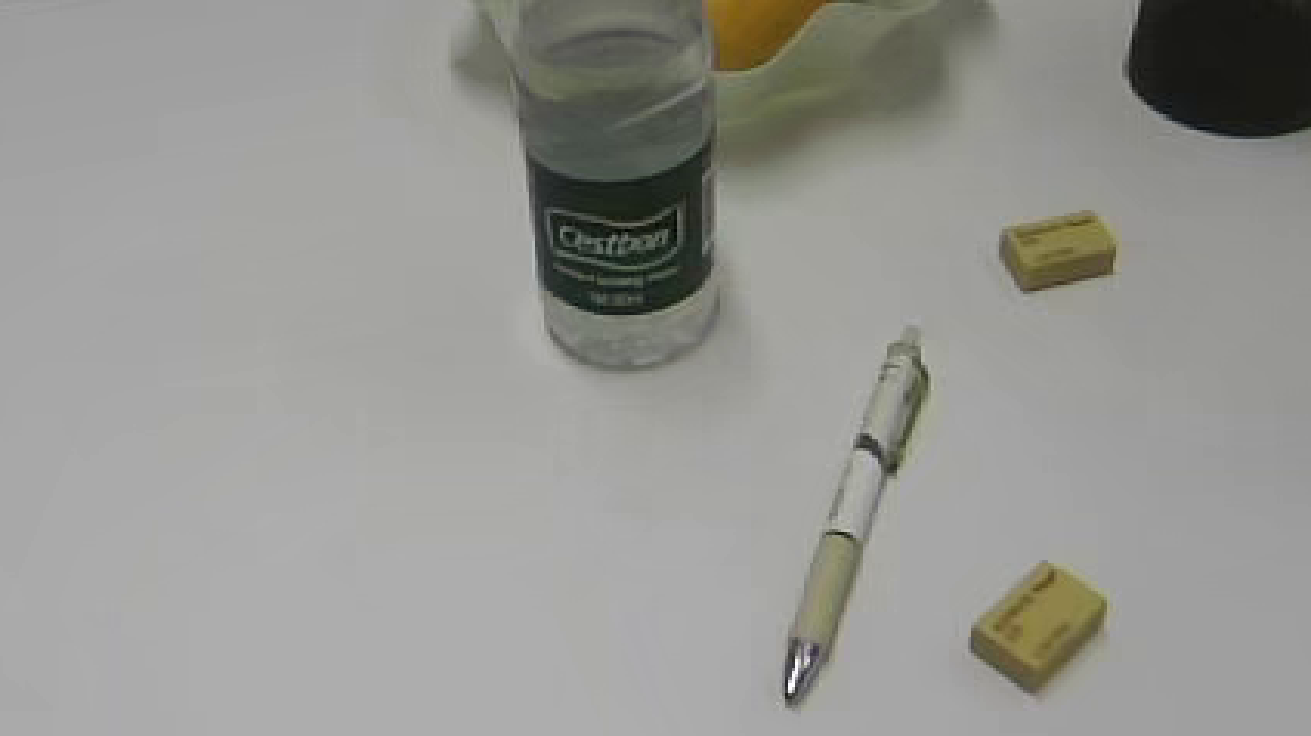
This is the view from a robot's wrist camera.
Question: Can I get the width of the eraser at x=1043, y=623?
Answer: about 2.2 cm

